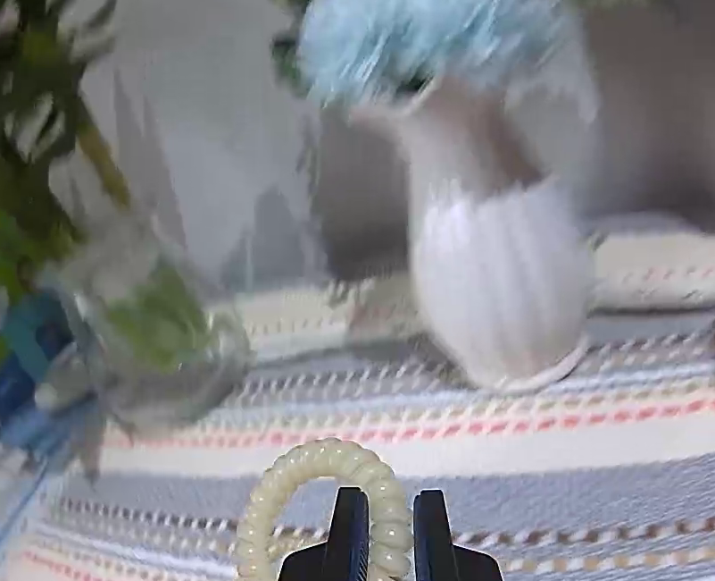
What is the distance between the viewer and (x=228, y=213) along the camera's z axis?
0.510 metres

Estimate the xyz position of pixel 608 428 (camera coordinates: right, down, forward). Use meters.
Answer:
(0.121, 0.065, 0.241)

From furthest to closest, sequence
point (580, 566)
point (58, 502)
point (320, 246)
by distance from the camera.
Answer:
point (320, 246) → point (58, 502) → point (580, 566)

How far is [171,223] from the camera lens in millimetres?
544

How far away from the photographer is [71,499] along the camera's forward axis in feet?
1.211

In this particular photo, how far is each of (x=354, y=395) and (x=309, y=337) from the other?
8.5 centimetres

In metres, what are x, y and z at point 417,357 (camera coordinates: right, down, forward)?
(0.039, 0.043, 0.354)

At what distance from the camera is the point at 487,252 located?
0.805 ft

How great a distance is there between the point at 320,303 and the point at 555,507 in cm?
25.9

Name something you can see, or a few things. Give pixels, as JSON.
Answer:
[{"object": "cream coil bracelet", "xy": [307, 472]}]

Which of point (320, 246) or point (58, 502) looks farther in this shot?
point (320, 246)

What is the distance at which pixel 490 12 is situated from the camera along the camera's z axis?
0.587ft

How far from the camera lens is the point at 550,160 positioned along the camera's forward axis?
372mm

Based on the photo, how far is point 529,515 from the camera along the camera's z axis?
0.218 metres

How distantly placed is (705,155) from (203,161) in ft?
1.365

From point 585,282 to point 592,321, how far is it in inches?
2.52

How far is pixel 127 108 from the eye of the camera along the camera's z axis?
48.6 cm

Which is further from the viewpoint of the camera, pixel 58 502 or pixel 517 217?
pixel 58 502
